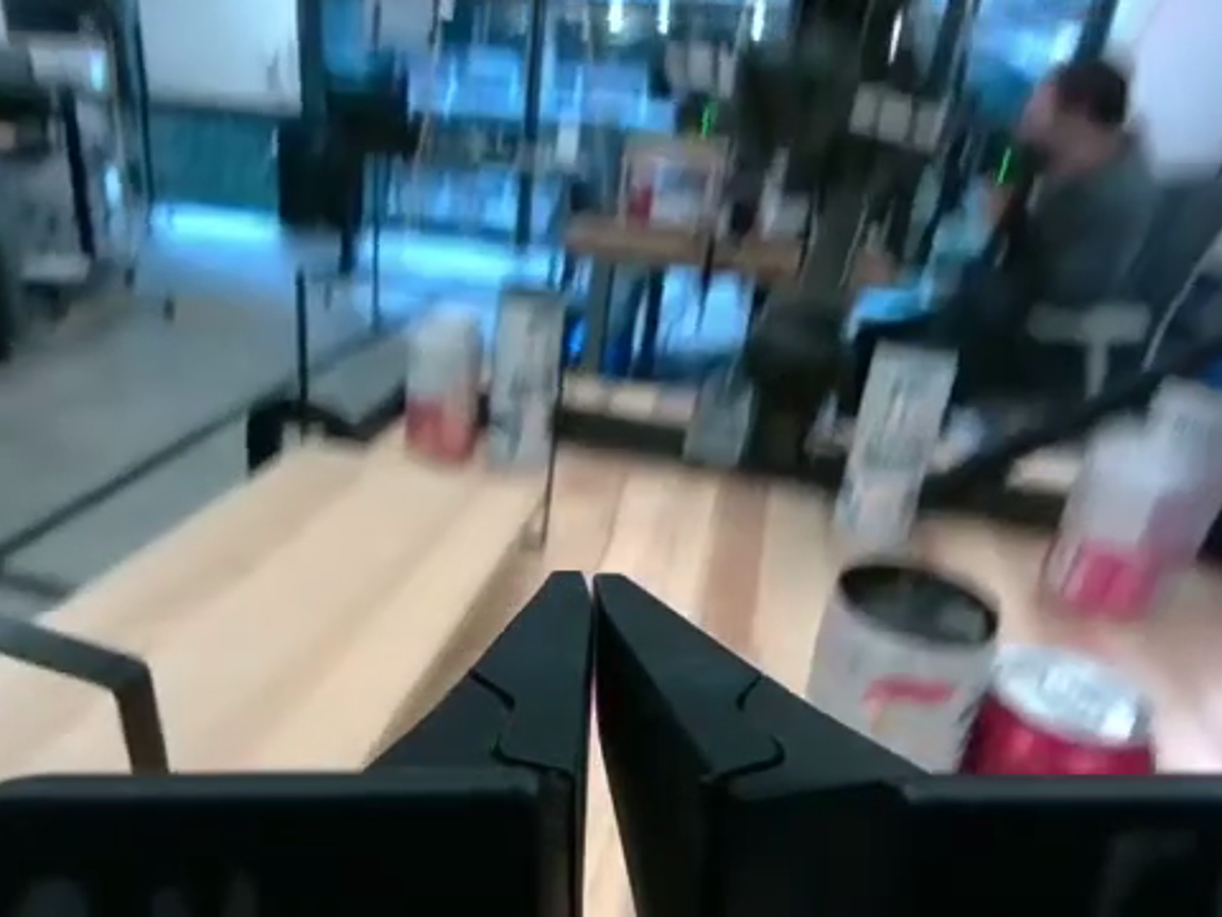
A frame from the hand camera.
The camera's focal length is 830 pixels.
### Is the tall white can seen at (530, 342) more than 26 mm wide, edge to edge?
yes

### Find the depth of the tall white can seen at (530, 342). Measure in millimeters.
roughly 683 mm

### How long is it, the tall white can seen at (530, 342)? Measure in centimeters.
roughly 15.2 cm

